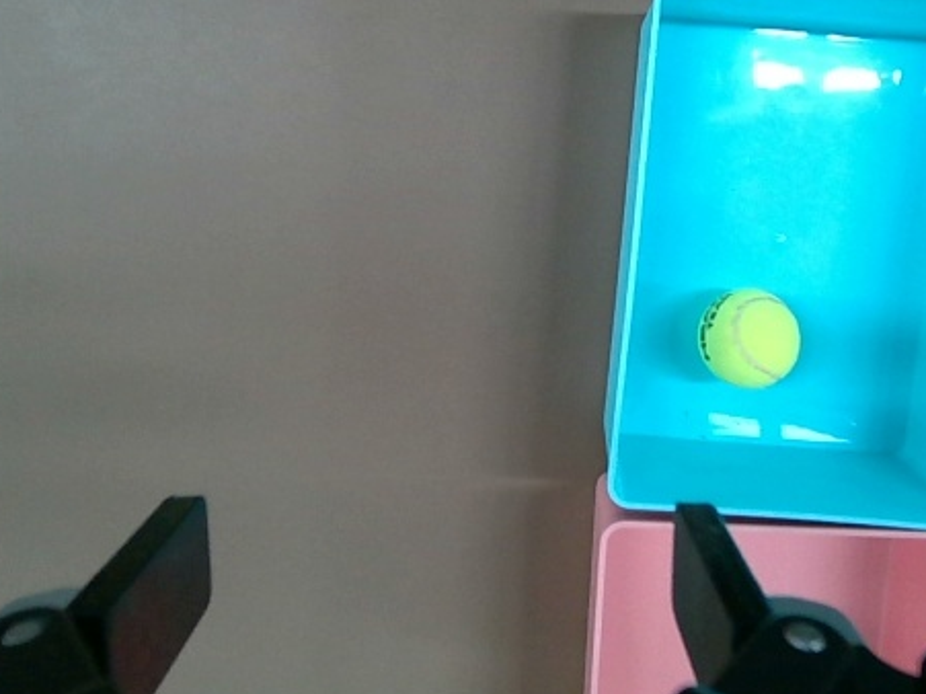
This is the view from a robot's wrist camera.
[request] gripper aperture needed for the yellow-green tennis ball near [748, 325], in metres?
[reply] 0.063 metres or so.
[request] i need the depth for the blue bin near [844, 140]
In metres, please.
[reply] I'd say 0.562 metres.
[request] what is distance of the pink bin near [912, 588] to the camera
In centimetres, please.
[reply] Roughly 56.5 centimetres from the viewpoint.
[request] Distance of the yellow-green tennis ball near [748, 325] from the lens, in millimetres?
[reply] It's roughly 506 millimetres from the lens.
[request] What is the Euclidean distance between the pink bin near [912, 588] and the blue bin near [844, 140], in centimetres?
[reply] That's roughly 32.5 centimetres.
